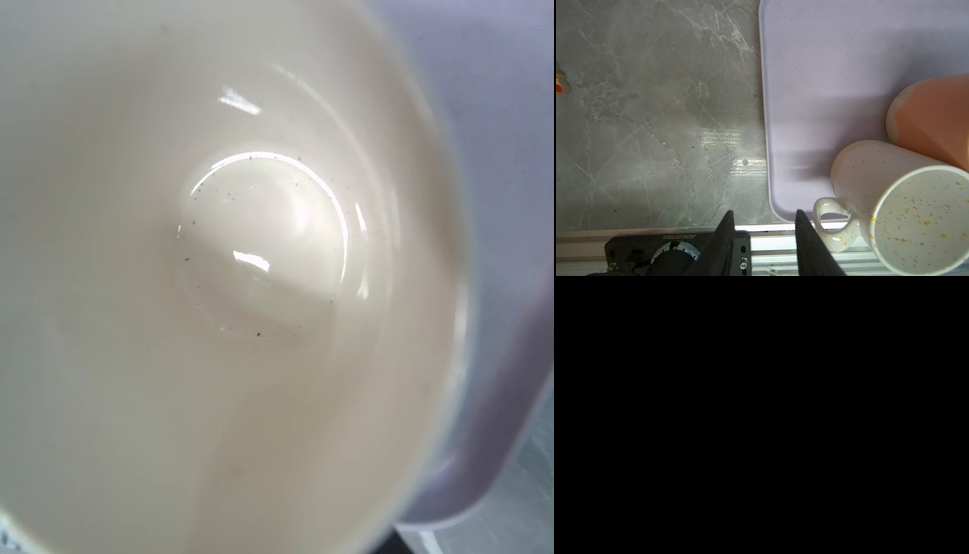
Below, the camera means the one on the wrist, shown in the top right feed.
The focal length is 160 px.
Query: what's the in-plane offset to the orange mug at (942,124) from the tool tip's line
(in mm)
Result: 142 to the right, 30 up
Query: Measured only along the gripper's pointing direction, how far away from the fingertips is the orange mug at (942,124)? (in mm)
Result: 56
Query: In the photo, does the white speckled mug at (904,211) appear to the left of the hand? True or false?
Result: false
